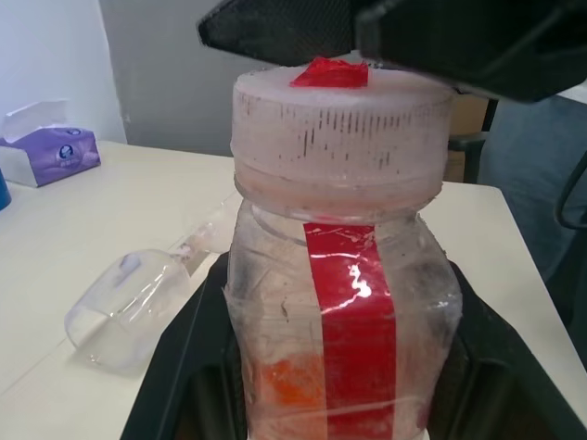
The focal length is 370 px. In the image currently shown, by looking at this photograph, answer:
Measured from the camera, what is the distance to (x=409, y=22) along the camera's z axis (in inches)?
2.41

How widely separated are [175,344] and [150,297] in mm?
241

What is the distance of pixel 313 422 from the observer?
6.4 centimetres

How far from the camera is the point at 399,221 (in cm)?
6.3

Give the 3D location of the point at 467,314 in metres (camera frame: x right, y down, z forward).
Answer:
(0.031, 0.017, 0.065)

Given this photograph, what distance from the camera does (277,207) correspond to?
0.061 meters

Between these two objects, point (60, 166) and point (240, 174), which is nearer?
point (240, 174)

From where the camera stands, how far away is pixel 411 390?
0.204ft

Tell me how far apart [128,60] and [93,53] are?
0.068 meters

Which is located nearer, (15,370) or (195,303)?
(195,303)

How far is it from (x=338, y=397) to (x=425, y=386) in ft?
0.050

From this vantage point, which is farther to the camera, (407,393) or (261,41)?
(261,41)

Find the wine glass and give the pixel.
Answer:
(128, 308)

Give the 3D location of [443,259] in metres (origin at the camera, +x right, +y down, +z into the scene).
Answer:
(0.027, 0.007, 0.066)

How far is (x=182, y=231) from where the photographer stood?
17.36 inches

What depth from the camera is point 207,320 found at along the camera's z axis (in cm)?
6.5

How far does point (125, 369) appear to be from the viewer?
0.268 metres

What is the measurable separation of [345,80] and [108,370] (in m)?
0.285
